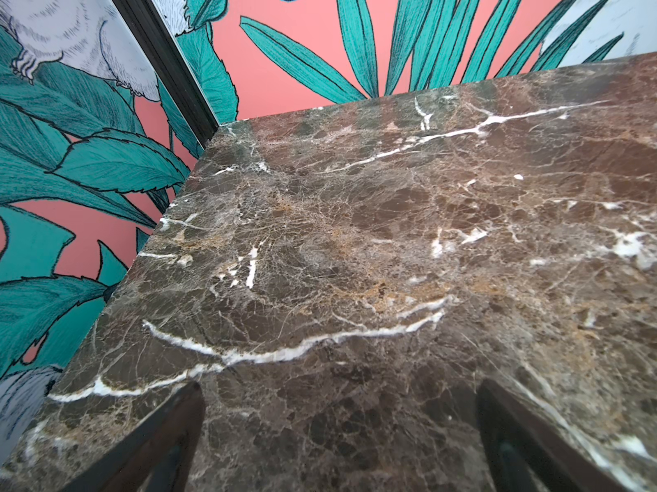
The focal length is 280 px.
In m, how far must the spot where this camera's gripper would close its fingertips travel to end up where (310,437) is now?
0.078

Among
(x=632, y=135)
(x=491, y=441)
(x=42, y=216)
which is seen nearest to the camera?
(x=491, y=441)

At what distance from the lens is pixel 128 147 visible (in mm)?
343

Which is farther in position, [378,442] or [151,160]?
[151,160]

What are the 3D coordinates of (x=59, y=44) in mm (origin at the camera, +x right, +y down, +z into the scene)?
(-266, -187, 276)

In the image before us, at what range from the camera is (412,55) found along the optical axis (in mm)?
352

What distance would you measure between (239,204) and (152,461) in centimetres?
24.4

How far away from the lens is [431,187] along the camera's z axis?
0.242m

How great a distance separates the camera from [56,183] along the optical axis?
27.0 centimetres

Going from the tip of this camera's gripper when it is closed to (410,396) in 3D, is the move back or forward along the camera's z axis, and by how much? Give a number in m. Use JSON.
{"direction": "forward", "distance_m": 0.058}

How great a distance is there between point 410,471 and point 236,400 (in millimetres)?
105

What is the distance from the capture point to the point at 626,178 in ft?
0.654

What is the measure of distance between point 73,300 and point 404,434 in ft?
1.067

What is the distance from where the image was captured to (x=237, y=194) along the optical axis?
0.304 meters

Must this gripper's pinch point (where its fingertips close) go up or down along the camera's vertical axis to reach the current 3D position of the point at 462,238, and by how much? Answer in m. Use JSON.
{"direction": "up", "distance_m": 0.054}

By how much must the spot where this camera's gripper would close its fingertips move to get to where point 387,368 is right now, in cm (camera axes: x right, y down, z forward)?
(3.3, 2.0, 6.9)

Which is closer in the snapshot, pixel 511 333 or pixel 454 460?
pixel 454 460

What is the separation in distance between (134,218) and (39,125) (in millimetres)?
117

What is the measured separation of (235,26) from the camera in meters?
0.356

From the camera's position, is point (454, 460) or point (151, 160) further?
point (151, 160)

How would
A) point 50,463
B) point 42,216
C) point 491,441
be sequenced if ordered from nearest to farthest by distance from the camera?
point 491,441, point 50,463, point 42,216

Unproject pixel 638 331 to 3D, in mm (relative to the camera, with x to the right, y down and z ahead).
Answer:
(167, 43, 144)

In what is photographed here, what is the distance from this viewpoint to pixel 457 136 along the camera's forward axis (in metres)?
0.275

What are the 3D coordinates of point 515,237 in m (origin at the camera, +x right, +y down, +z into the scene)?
(0.135, -0.006, 0.194)

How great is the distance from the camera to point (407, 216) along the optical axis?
229 millimetres

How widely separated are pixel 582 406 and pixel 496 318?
5.1 centimetres

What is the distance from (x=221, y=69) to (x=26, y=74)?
0.687 feet
